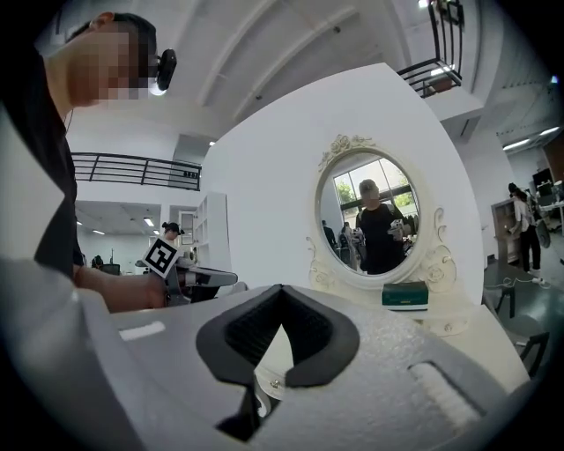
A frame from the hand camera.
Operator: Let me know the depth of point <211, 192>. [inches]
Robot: 58.9 in
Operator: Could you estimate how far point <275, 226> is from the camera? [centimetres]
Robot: 91.4 cm
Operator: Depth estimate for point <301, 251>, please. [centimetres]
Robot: 74.7 cm
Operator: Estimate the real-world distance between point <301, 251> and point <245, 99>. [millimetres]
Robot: 5061 mm
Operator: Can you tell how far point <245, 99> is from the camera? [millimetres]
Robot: 3348 mm
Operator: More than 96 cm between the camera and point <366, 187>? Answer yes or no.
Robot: No
